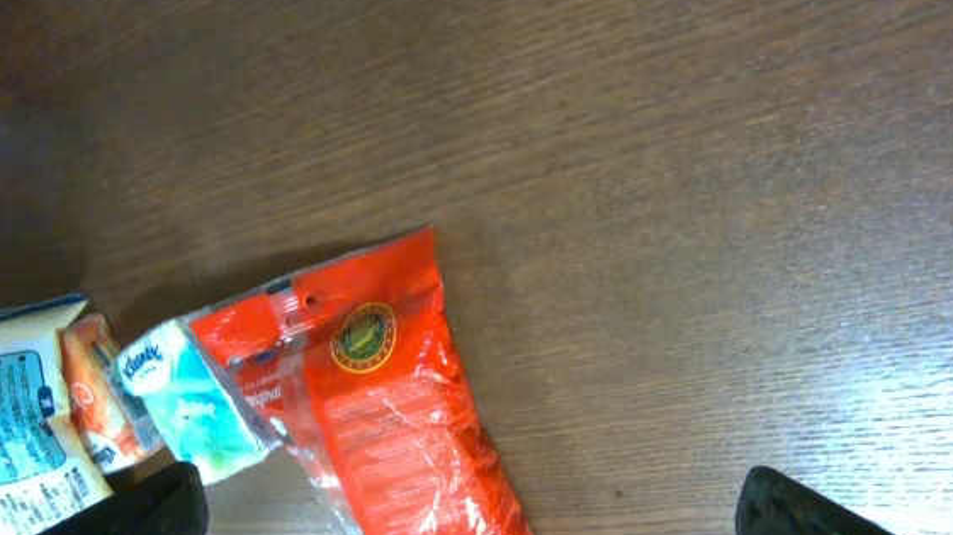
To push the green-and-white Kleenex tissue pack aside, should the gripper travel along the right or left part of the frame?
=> Left
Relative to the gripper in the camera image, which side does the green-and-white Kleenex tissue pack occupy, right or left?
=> Left
